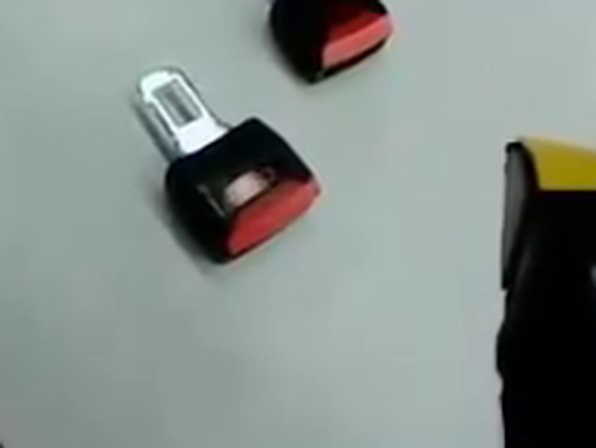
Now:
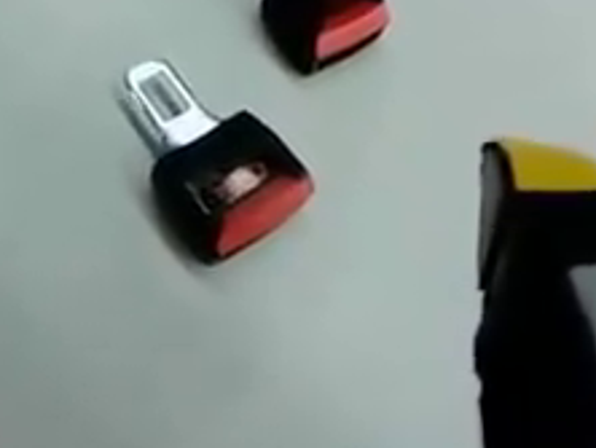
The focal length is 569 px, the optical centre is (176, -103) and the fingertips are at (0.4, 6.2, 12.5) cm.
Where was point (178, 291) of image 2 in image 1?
[188, 292]
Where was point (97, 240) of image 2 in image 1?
[109, 244]
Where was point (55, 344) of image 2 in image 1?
[69, 343]
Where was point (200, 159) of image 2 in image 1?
[210, 164]
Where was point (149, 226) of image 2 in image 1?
[162, 228]
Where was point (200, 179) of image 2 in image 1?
[211, 183]
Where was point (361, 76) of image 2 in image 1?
[365, 84]
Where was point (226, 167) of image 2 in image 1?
[236, 172]
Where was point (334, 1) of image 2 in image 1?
[339, 12]
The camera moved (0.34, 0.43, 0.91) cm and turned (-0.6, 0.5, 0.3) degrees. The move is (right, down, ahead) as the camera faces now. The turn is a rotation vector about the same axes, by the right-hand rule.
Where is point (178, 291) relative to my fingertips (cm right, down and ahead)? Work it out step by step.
Match in image 1: (188, 292)
Lens distortion: too large to triangulate
Depth by eye ~ 16.9 cm
Right of the camera ~ 0.1 cm
Down from the camera ~ 14.2 cm
Offset = (right, down, depth) - fingertips = (0.1, 14.2, 16.9) - (0.4, 6.2, 12.5) = (-0.3, 8.0, 4.4) cm
Between the fingers? no
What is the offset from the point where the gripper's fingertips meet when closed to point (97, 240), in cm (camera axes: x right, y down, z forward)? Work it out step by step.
Match in image 1: (109, 244)
Lens distortion: too large to triangulate
Depth by eye ~ 18.1 cm
Right of the camera ~ -2.9 cm
Down from the camera ~ 12.6 cm
Offset = (right, down, depth) - fingertips = (-2.9, 12.6, 18.1) - (0.4, 6.2, 12.5) = (-3.3, 6.4, 5.6) cm
Between the fingers? no
